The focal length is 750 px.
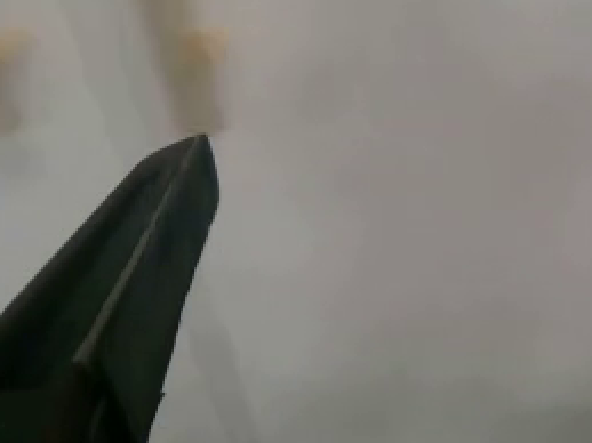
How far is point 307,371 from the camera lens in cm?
43.8

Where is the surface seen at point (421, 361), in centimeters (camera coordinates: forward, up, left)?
(42.0, -8.0, -7.3)

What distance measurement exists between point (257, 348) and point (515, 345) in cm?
14.4

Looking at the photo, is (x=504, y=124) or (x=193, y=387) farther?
(x=193, y=387)

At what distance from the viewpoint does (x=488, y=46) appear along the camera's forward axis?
266 millimetres

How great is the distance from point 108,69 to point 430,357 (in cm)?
23.2

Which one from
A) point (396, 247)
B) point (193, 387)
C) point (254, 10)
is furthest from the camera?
point (193, 387)

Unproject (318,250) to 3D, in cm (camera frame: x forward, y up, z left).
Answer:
(35.9, -1.4, -1.3)

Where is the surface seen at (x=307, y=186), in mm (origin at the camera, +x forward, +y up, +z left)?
(330, 16, -7)

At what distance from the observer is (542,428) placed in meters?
0.463

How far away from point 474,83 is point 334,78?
0.178 ft

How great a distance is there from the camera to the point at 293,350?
0.423m

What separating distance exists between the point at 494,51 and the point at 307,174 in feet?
0.325

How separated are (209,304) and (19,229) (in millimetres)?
96

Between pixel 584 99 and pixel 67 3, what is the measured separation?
0.642 feet

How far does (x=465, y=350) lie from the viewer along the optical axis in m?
0.408

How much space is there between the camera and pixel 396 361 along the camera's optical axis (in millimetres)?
422

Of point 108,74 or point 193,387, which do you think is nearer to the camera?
point 108,74

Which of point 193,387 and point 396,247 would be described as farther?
point 193,387

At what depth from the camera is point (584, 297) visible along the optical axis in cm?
36.3

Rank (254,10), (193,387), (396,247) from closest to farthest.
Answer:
(254,10)
(396,247)
(193,387)

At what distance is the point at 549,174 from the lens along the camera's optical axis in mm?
307

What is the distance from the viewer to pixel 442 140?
301 mm
